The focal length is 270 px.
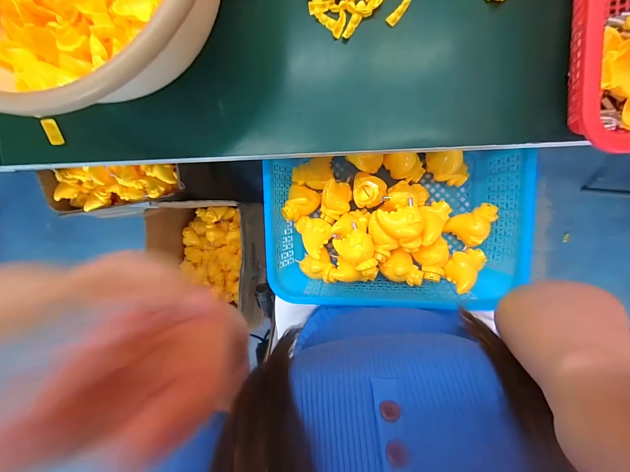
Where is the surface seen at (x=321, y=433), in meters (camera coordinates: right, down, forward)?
(0.005, 0.135, 0.187)

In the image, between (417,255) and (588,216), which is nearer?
(417,255)

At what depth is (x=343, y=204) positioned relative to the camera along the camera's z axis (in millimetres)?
435

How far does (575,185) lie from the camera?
0.96 meters

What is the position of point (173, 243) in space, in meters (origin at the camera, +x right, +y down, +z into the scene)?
(-0.460, 0.025, 0.892)

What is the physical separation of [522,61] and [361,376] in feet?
1.28

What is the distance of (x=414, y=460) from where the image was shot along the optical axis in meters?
0.16

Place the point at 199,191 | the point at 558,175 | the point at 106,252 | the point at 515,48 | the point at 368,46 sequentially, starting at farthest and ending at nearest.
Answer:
the point at 106,252 → the point at 558,175 → the point at 199,191 → the point at 368,46 → the point at 515,48

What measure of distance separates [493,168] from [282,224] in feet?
1.08

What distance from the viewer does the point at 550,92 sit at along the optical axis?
0.32 m

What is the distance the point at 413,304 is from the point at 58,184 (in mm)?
974

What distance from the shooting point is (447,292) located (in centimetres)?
41.5

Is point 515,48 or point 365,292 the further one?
point 365,292

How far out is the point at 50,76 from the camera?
0.881ft

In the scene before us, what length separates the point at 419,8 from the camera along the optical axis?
0.33 m

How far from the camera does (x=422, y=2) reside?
0.33 m

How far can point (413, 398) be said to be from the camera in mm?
195

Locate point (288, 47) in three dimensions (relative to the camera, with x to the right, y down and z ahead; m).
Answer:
(-0.039, -0.276, 0.400)

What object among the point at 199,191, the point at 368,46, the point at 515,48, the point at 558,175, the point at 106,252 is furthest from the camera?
the point at 106,252

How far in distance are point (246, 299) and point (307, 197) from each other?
428 mm

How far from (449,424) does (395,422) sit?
0.03m

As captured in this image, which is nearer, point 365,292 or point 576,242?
point 365,292

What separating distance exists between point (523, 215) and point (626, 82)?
0.515 feet
